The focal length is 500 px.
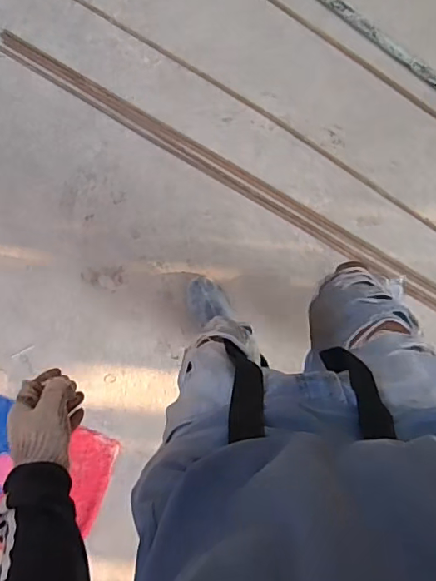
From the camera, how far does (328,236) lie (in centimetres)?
144.8

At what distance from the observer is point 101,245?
1.468m

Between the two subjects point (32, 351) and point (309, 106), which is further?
point (32, 351)

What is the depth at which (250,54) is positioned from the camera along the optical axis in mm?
1370

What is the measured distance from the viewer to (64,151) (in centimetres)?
143.2

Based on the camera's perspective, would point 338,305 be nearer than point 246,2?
Yes

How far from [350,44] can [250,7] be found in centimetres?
30.1

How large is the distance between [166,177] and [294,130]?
1.277ft

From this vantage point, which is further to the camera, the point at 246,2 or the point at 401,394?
the point at 246,2

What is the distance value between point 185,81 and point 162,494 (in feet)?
3.996

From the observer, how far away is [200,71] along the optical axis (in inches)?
55.01

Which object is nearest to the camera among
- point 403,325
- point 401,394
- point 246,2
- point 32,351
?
point 401,394

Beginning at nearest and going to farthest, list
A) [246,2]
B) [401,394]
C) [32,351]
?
[401,394] → [246,2] → [32,351]

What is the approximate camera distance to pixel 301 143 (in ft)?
4.609

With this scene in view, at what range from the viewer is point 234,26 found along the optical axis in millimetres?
1353

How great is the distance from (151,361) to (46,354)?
32.4cm

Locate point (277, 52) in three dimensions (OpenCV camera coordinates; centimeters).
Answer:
(16.3, -65.9, 134.4)

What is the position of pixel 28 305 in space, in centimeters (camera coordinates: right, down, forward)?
(-58.7, 4.1, 152.7)

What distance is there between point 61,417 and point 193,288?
0.898m

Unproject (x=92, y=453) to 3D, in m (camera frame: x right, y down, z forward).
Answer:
(-0.387, 0.490, 1.571)

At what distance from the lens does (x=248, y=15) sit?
1.328 meters

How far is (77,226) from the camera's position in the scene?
1468mm

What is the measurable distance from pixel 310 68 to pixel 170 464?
1205mm
